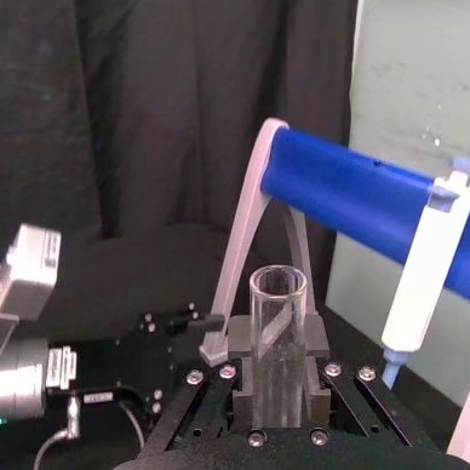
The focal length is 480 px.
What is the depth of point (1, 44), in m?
0.637
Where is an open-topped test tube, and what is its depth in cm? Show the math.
Pixel: (278, 343)
Edges: (251, 348), (305, 347)
Size in the image = sqrt((305 - 251)**2 + (348 - 347)**2) = 54 px
True size ~ 1.5 cm
Distance = focal length * true size / size in the image = 480 * 1.5 / 54 = 13.3 cm
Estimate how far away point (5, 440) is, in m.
0.448
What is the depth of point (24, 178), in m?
0.724
